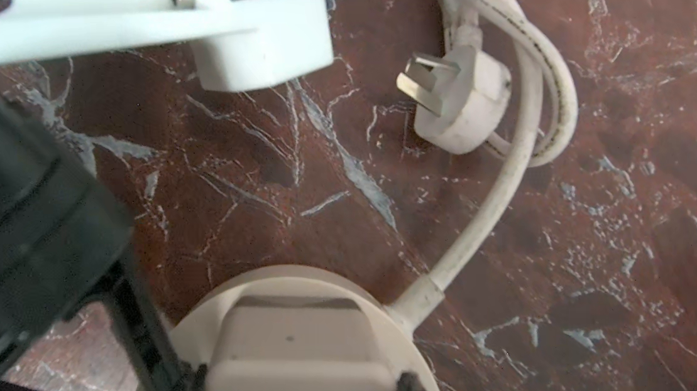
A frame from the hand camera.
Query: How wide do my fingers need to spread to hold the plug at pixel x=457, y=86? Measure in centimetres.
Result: 4.4
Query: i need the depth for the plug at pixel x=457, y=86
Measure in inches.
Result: 6.0
